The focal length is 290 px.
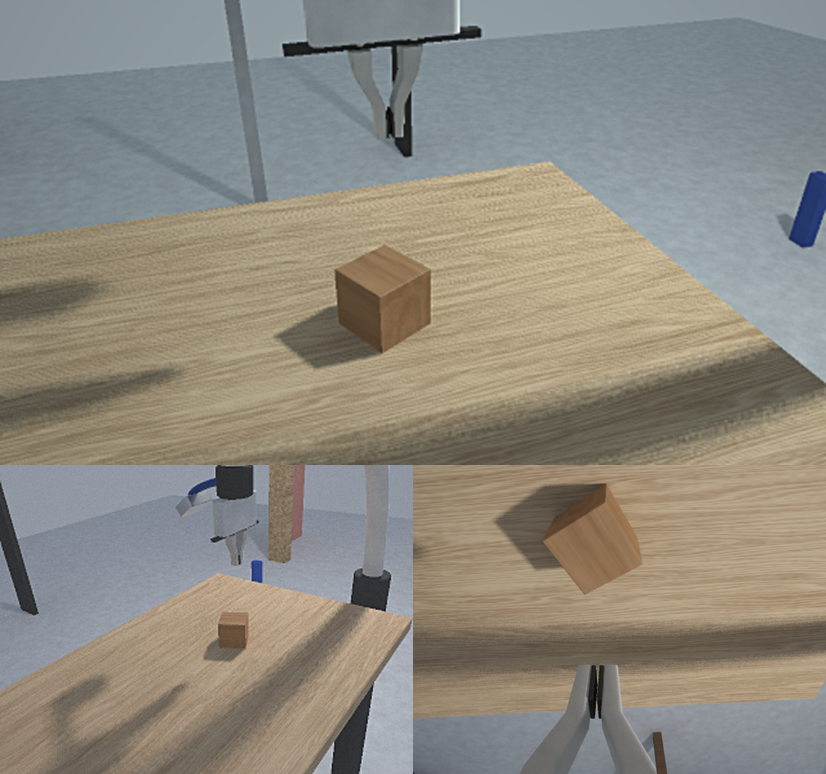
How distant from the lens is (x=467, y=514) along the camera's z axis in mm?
245

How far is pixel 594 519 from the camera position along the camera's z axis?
197 mm

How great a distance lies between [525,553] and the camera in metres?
0.268

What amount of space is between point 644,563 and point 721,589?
0.086m

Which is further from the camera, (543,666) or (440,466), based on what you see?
(543,666)

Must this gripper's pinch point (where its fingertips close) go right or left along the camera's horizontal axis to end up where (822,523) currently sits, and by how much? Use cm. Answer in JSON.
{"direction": "right", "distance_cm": 19.0}

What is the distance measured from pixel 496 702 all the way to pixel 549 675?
0.313 feet

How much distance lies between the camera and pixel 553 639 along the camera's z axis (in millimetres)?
332

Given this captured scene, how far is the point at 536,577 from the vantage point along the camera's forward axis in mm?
283

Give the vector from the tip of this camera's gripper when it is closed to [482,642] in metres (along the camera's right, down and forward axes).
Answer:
(-0.149, 0.002, 0.206)

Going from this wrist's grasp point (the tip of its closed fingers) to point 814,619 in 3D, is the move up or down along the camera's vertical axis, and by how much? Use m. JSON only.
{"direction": "up", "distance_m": 0.025}

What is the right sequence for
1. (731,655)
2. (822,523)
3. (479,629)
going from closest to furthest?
(822,523) → (479,629) → (731,655)

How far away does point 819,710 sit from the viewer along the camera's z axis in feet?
6.329

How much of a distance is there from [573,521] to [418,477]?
0.451 feet

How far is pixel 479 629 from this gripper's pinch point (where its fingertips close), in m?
0.244

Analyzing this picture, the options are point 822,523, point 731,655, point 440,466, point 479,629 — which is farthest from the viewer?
point 731,655

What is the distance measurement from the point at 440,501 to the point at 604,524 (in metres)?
0.146

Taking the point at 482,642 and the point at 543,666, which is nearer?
the point at 482,642

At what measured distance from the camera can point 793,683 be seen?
388 mm

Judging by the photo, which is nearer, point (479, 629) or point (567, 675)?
point (479, 629)

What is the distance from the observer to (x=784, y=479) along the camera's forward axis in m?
0.233

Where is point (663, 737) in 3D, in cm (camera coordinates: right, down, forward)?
(31.8, 85.4, 209.2)

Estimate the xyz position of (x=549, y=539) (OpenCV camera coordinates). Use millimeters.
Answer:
(-50, -57, 205)

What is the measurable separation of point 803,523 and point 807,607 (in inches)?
3.95

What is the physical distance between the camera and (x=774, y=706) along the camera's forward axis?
1.892 m

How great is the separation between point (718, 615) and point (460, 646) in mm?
296

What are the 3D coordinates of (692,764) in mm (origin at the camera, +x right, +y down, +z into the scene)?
(589, 1176, 2343)
